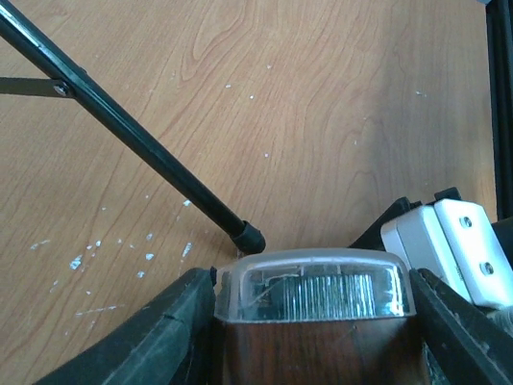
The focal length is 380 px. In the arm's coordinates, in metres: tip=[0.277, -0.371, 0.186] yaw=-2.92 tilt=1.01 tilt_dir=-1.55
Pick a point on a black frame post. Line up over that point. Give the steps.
Black frame post: at (17, 31)
Spot straight below the gripper: (309, 292)
Error right in the image ≈ -0.116 m
Error up in the image ≈ 0.106 m
Image right, in the arm's axes = (cos(yaw), sin(yaw)) = (cos(-2.92), sin(-2.92)) = (-0.976, -0.220)
Image up, in the arm's axes = (-sin(yaw), cos(yaw)) = (0.220, -0.976)
Move = error right × image right + error up × image up = -0.116 × (-0.976, -0.220) + 0.106 × (0.220, -0.976) = (0.137, -0.078) m
Goal = tip + move = (0.277, -0.371) + (0.137, -0.078) = (0.414, -0.449) m
Distance to move = √(0.137² + (-0.078)²) = 0.158 m
Lined up before the move (within 0.02 m)? 0.158 ≥ 0.02, so no
